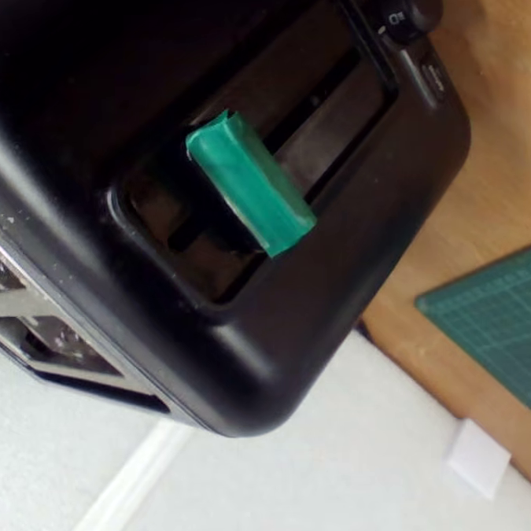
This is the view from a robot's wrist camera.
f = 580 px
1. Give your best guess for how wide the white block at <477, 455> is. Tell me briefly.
Around 7.8 centimeters across.
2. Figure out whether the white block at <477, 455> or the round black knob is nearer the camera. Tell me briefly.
the round black knob
